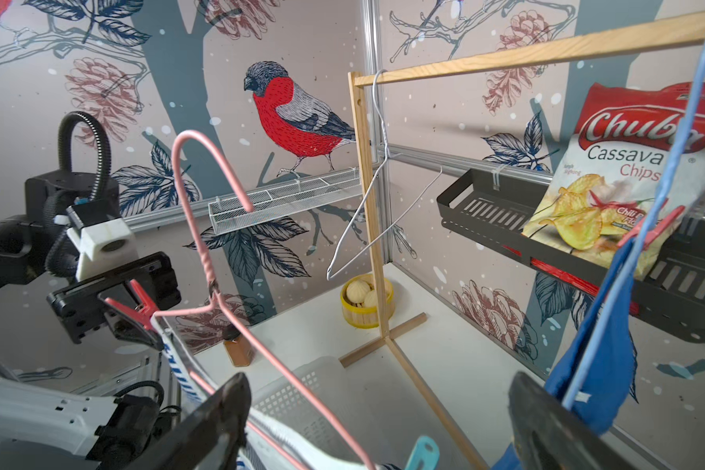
1. Should the end effector go left or right so it's aligned with the red clothespin seen at 140,316?
Left.
2. How far forward of the tool tip is the red clothespin seen at 140,316, along the tool axis?
14.4 cm.
